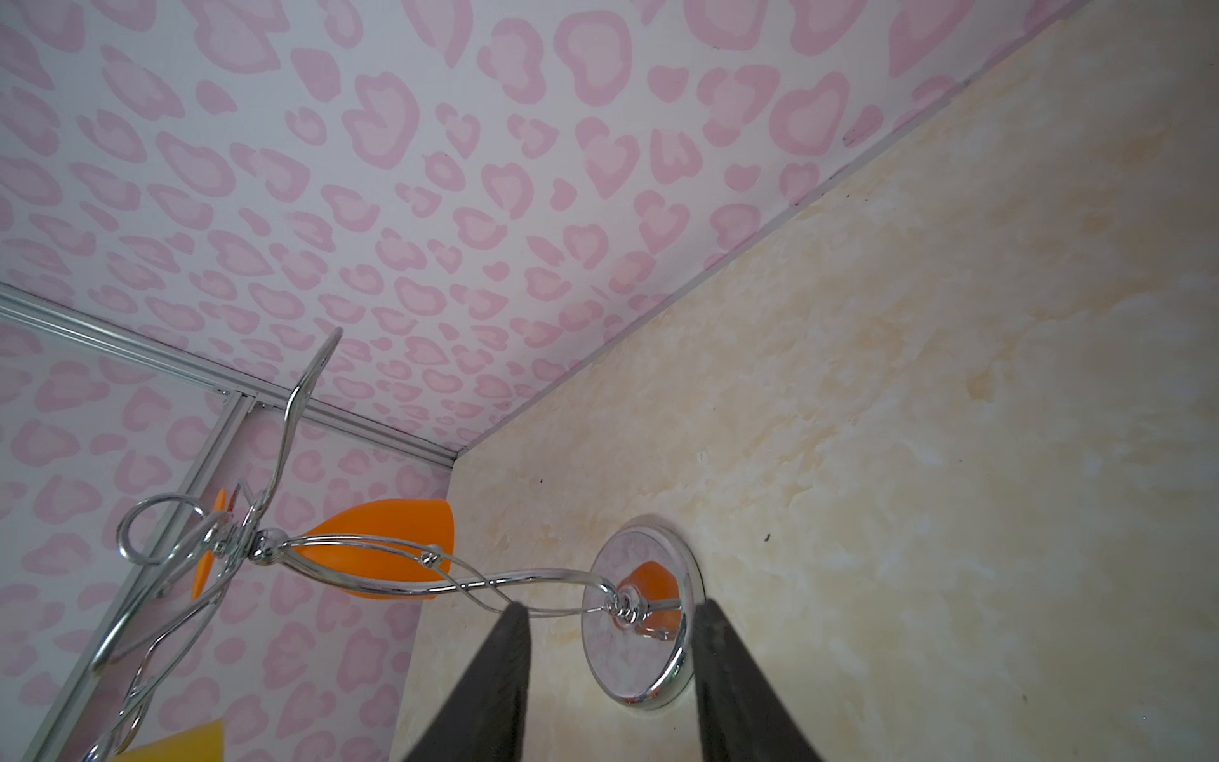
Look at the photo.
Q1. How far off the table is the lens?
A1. It's 13.2 in up.

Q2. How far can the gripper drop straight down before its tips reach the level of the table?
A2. I'd estimate 10.4 in.

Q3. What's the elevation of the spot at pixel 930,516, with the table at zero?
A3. Its height is 0.0 in.

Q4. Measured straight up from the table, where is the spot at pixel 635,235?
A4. It's 3.3 in up.

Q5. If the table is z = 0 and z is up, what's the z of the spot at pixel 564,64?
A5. Its height is 10.1 in.

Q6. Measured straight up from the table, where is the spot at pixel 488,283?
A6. Its height is 7.1 in.

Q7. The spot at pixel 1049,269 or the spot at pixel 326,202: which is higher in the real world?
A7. It's the spot at pixel 326,202.

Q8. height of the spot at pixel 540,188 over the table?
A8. It's 8.1 in up.

